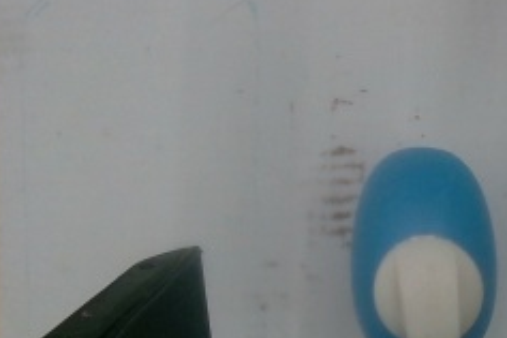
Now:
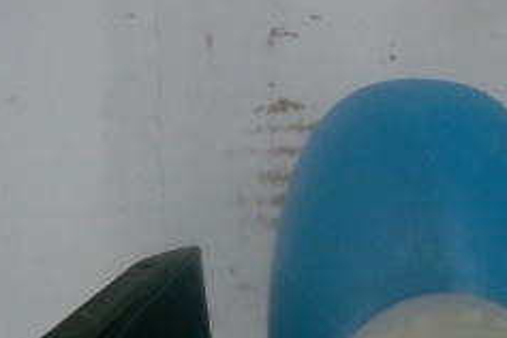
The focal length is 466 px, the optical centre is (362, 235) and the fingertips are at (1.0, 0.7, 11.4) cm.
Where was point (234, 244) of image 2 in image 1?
[304, 247]
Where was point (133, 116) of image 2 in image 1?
[238, 158]
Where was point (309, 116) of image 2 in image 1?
[358, 158]
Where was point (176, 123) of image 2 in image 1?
[267, 162]
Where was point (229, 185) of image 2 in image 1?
[302, 205]
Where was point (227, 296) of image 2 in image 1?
[298, 284]
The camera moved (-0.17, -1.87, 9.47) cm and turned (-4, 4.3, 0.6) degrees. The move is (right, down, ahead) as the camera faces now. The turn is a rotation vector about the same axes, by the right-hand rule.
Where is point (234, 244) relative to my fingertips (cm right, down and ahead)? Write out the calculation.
Same point in image 1: (304, 247)
Lens distortion: small
With the camera's turn undone = (304, 247) rotated by (4, -4.3, -0.6) degrees = (268, 215)
Shift in x = 268 - 234 = 34 px
Pixels from centre = 268 - 362 = -94 px
Depth = (focal length * move right - pixels from centre * move ahead) / shift = (466 * (-0.17) - (-94) * 9.47) / 34 = (-79.22 - (-890.18)) / 34 = 810.96 / 34 = 23.9 cm
Right of the camera = (x - centre x) * depth / focal length = (234 - 362) * 23.9 / 466 = -6.6 cm
Down from the camera = (y - centre y) * depth / focal length = (244 - 235) * 23.9 / 466 = 0.5 cm
Offset = (right, down, depth) - fingertips = (-6.6, 0.5, 23.9) - (1.0, 0.7, 11.4) = (-7.6, -0.2, 12.5) cm
Would the fingertips close on that exact spot? no
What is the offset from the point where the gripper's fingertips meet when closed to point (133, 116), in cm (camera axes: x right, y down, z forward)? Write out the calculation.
Same point in image 1: (238, 158)
Lens distortion: small
With the camera's turn undone = (238, 158) rotated by (4, -4.3, -0.6) degrees = (197, 123)
Shift in x = 197 - 133 = 64 px
Pixels from centre = 197 - 362 = -165 px
Depth = (focal length * move right - pixels from centre * move ahead) / shift = (466 * (-0.17) - (-165) * 9.47) / 64 = (-79.22 - (-1562.55)) / 64 = 1483.33 / 64 = 23.2 cm
Right of the camera = (x - centre x) * depth / focal length = (133 - 362) * 23.2 / 466 = -11.4 cm
Down from the camera = (y - centre y) * depth / focal length = (116 - 235) * 23.2 / 466 = -5.9 cm
Offset = (right, down, depth) - fingertips = (-11.4, -5.9, 23.2) - (1.0, 0.7, 11.4) = (-12.4, -6.6, 11.8) cm
Would the fingertips close on that exact spot? no
